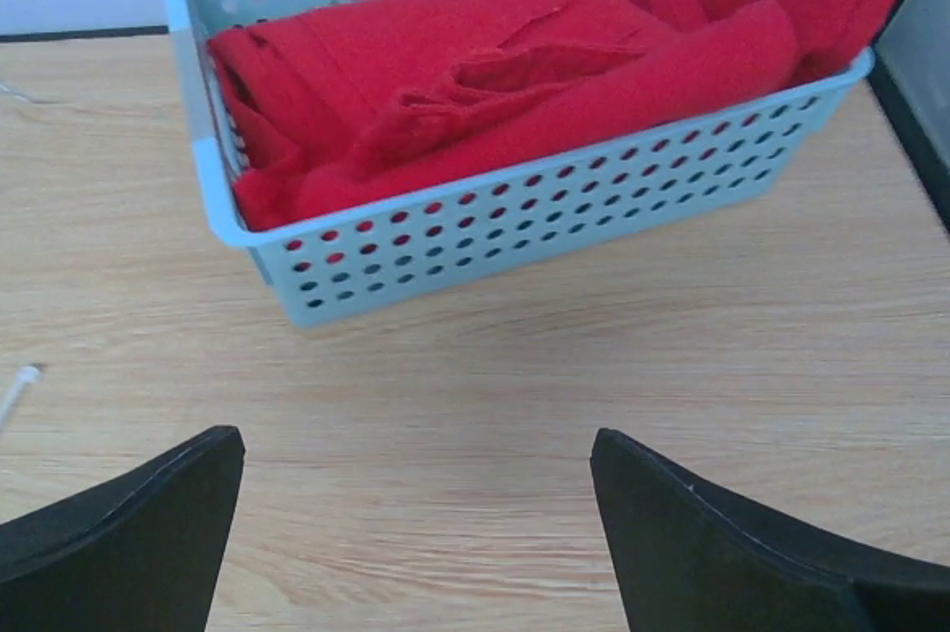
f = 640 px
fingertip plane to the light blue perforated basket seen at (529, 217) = 15.7 cm.
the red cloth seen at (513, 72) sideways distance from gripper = 3.7 cm to the right.
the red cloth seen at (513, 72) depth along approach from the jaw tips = 17.8 cm.
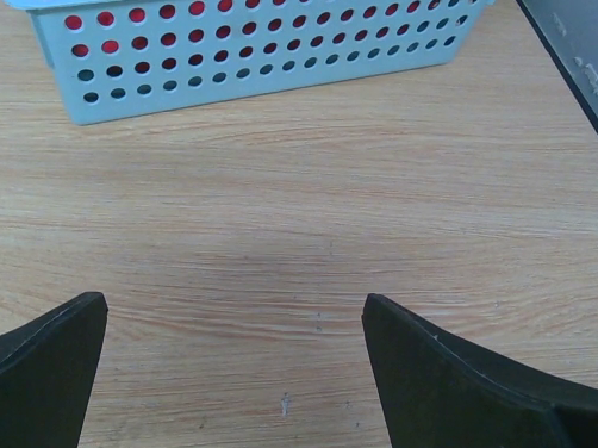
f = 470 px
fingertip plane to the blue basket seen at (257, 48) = 17.4 cm.
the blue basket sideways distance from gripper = 1.1 cm to the right.
